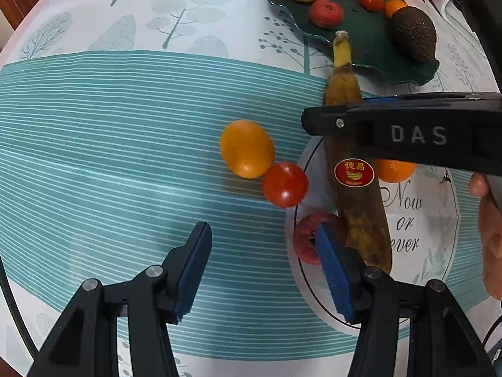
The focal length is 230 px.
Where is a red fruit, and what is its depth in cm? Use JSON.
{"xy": [325, 14], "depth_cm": 17.9}
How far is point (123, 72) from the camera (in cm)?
15.9
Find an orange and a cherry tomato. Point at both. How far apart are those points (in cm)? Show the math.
Orange: pixel (246, 147), depth: about 13.3 cm
Cherry tomato: pixel (283, 181), depth: about 13.3 cm
Offset across the image: about 2.9 cm
Depth offset = 13.3 - 13.3 = 0.0 cm
Straight-line distance = sqrt(offset across the image^2 + depth offset^2) = sqrt(2.9^2 + 0.0^2) = 2.9 cm
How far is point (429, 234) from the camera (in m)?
0.171
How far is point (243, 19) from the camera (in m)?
0.194
